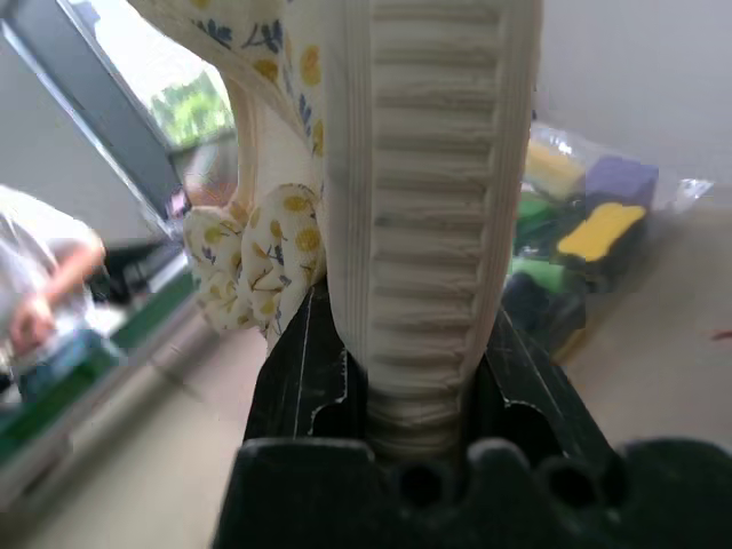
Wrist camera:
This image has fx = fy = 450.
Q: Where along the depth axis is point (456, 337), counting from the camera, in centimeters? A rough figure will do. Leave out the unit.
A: 6
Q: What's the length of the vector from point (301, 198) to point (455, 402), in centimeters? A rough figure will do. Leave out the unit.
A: 5
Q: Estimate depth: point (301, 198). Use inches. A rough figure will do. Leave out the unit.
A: 3
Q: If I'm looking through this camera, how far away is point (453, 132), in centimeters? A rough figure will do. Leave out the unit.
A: 6
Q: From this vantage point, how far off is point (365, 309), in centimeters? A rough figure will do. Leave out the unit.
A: 6
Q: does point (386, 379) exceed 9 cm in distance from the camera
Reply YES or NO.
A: NO.
